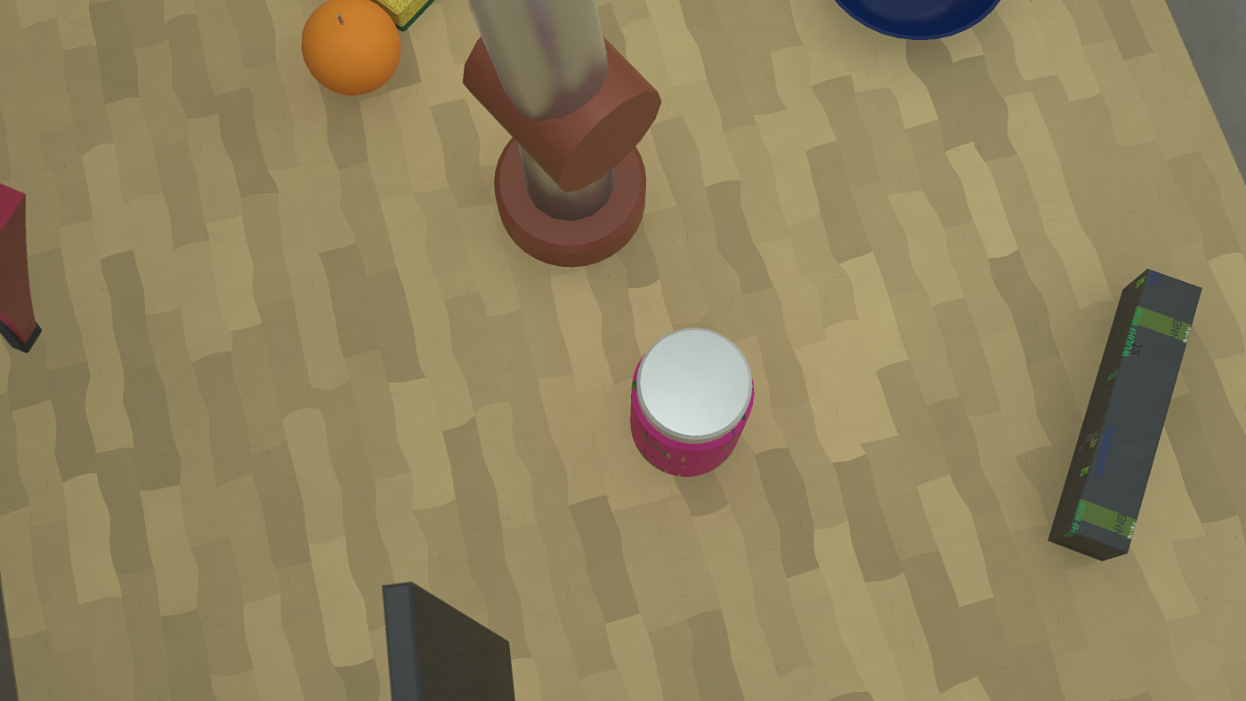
Compute the depth of the point at (771,5) in camera coordinates. [cm] No need to be exact. Leave out the unit.
92
Estimate the distance from the camera to the box at (1125,416). [cm] No need to be exact. Leave out the unit.
79
Between the jar at (690,401) and the point at (933,150), what's closest to the camera?
jar at (690,401)
Tell me how far into the scene the point at (618,407) sits, measured from the camera. [cm] No need to be exact. Leave out the unit.
84
The point at (593,138) closer than 50 cm to the lens? Answer yes or no.
No
Calculate the distance from the box at (1125,416) to the jar at (690,401). [cm] No need to be exact. Leave out the unit.
28
distance camera the point at (469,86)
[cm] No need to be exact. Leave out the unit.
72
